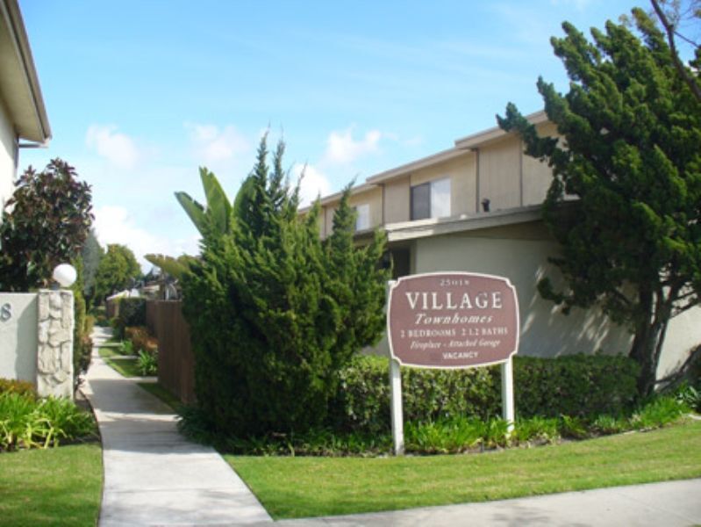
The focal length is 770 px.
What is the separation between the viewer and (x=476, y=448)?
10031mm

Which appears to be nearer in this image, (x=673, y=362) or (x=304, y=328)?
(x=304, y=328)

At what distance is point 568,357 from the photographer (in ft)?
40.0

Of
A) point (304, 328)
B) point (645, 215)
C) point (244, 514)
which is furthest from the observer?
point (645, 215)

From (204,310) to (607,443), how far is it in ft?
18.5

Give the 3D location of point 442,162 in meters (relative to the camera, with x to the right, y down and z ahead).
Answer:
(2.32, -2.53, 19.34)

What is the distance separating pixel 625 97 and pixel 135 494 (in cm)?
975

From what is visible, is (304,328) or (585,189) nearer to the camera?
(304,328)

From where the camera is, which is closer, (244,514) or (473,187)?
(244,514)

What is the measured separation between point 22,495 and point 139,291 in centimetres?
4731

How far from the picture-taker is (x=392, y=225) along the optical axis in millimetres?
12016

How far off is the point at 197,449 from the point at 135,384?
27.6 ft

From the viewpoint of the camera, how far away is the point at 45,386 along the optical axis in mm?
11039

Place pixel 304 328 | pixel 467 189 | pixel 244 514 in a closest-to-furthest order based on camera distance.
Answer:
1. pixel 244 514
2. pixel 304 328
3. pixel 467 189

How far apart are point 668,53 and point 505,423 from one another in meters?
7.20

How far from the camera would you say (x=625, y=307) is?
13.2 metres

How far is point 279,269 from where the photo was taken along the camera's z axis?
31.4 feet

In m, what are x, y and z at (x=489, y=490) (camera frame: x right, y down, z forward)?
(1.34, 2.20, 7.45)

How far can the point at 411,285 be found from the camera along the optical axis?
33.3 ft

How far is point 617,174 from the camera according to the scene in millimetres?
12469

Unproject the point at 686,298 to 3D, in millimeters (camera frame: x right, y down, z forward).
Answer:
(6298, 650, 14398)

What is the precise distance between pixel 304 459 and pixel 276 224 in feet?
10.3

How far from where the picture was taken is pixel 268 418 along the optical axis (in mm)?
9594
